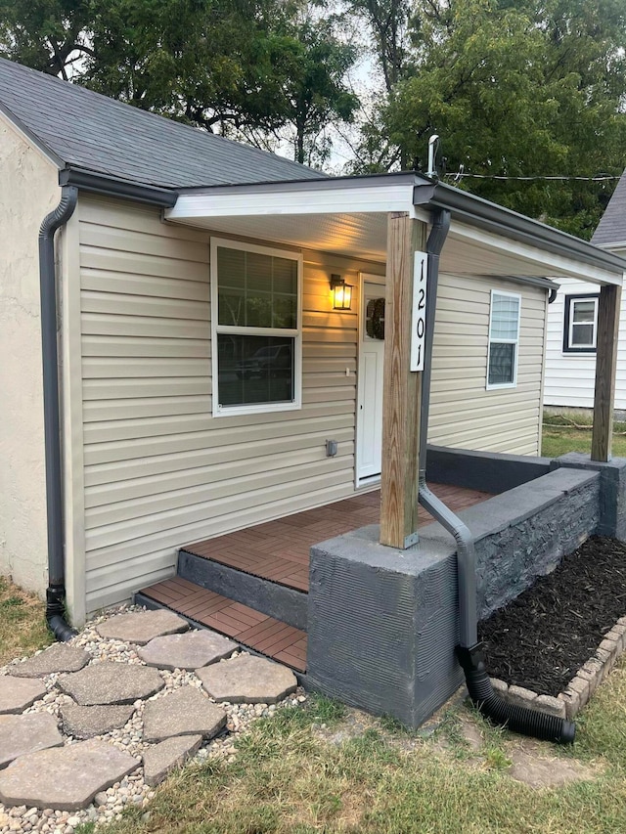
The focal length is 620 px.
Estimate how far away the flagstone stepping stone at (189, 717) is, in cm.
283.8
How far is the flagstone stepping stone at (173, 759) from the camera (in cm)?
256.8
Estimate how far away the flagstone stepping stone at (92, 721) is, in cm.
284.2
